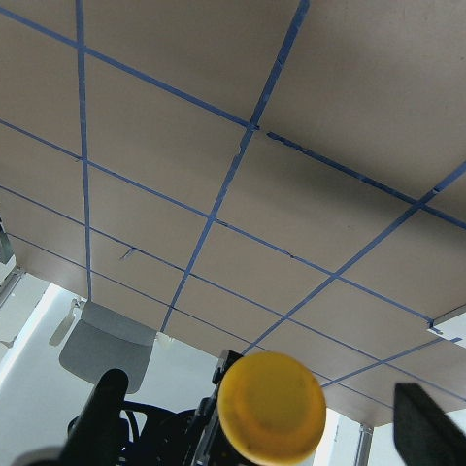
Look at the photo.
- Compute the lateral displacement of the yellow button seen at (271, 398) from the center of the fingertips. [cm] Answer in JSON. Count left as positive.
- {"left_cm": -1.6}
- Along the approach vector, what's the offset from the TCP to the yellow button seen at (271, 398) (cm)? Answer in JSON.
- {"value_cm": 8.1}
